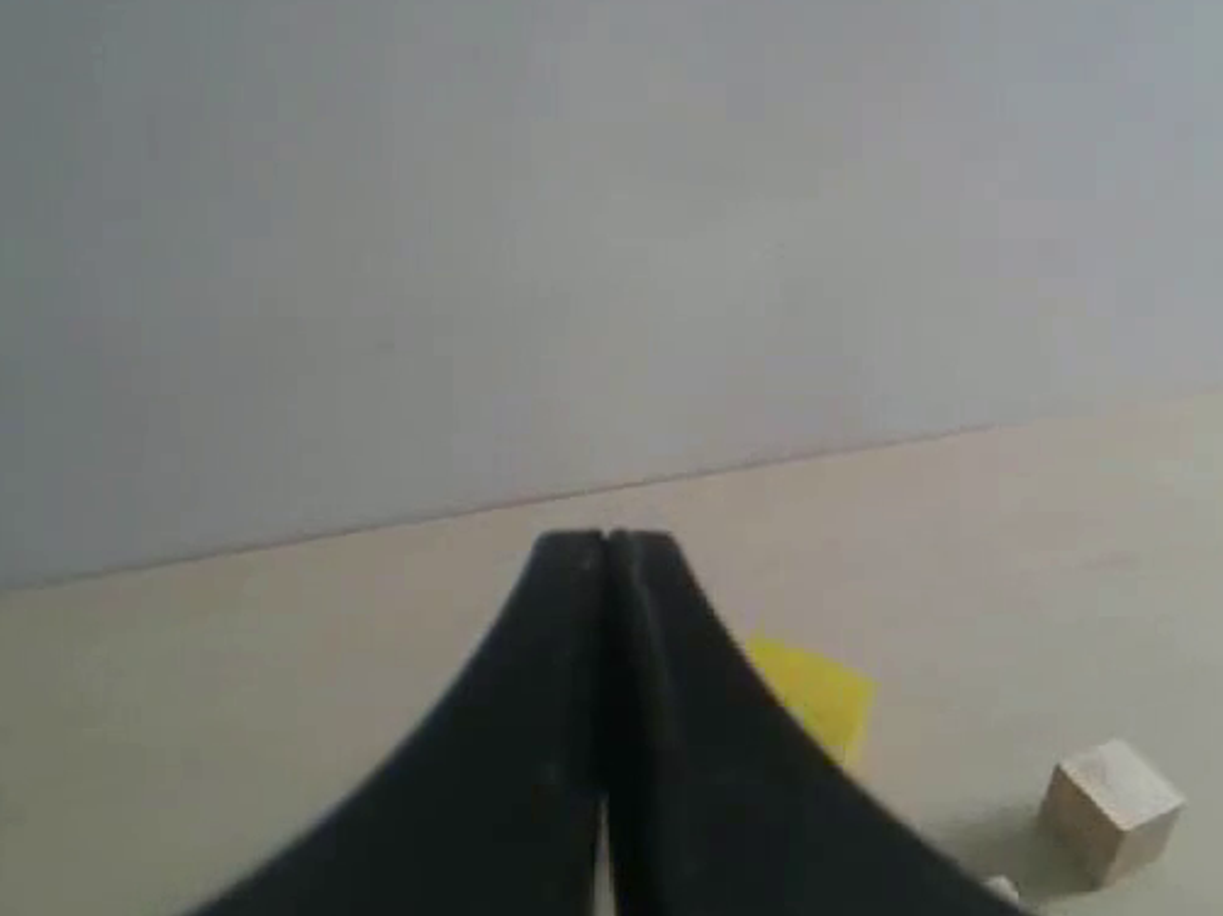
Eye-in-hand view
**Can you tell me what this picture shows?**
A dark gripper is over a pale surface with a small wooden cube and a flat yellow piece on it, in front of a plain grey background.

**From this vantage point, how far off is the yellow cube @ column 817, row 697? [inches] Tell me briefly.**
Depth: 21.2 inches.

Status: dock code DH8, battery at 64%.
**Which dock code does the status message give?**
The dock code is DH8.

**Can I get the width of the smallest pale cube @ column 1114, row 812? [inches] Answer in a sentence.**
It's about 2.3 inches across.

**From this vantage point, how far off is the smallest pale cube @ column 1114, row 812? [inches] Tell me briefly.**
Approximately 20.7 inches.

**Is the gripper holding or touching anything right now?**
Nothing that can be seen.

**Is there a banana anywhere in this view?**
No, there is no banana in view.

